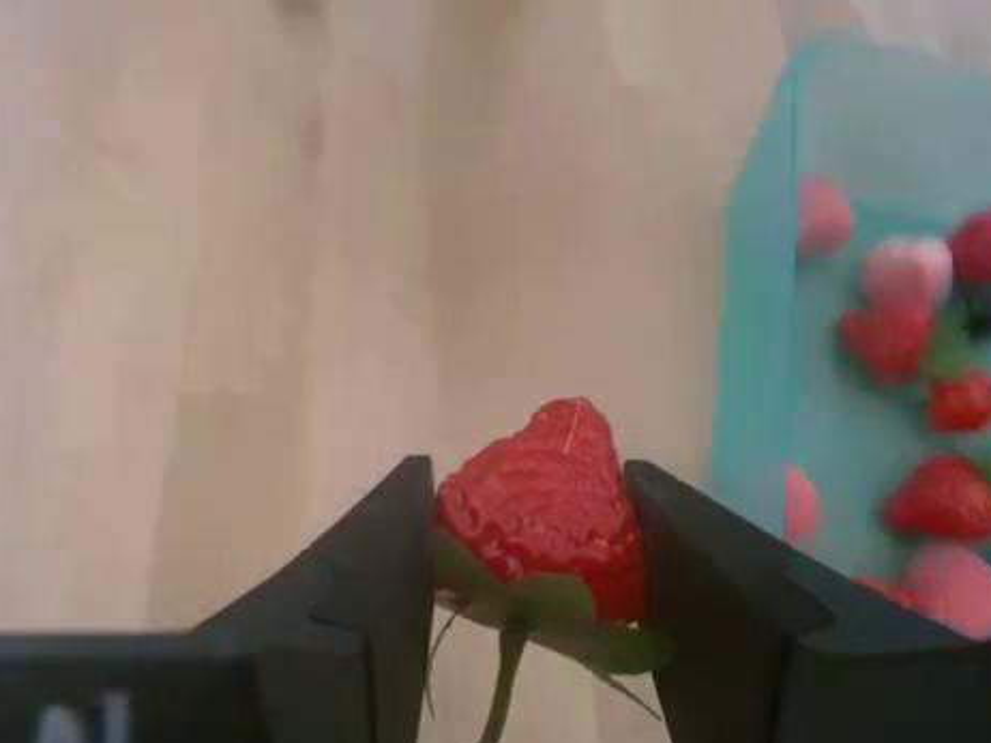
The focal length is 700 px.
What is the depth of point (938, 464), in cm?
24.4
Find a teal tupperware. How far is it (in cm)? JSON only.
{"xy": [940, 140], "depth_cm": 29.0}
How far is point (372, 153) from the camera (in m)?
0.292
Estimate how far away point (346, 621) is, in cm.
6.0
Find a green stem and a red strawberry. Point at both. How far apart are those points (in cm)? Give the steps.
Green stem: pixel (518, 632), depth ≈ 9.0 cm
Red strawberry: pixel (947, 503), depth ≈ 23.9 cm
Gap in the image plane ≈ 16.0 cm
Depth gap = 23.9 - 9.0 = 14.9 cm
Total distance = √(gap in the image plane² + depth gap²) = √(16.0² + 14.9²) = 21.9 cm
